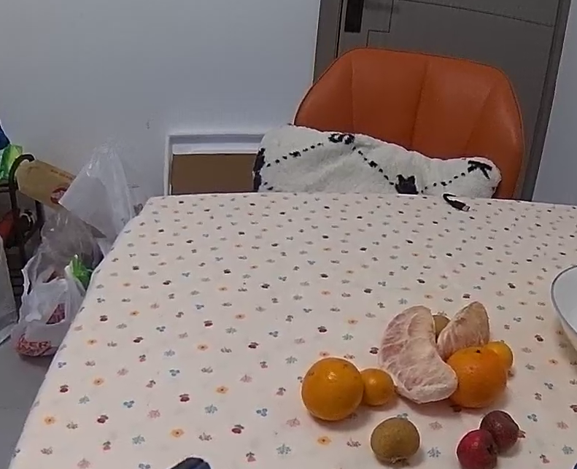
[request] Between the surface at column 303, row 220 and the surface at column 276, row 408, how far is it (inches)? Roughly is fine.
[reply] approximately 12in
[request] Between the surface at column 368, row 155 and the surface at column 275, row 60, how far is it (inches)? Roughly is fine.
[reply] approximately 35in
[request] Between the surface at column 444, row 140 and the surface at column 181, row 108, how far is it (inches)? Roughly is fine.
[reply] approximately 40in
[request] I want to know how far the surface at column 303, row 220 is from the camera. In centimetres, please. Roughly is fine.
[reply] approximately 60cm
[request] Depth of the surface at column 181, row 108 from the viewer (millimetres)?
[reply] approximately 1802mm
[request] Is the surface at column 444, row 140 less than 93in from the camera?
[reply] yes
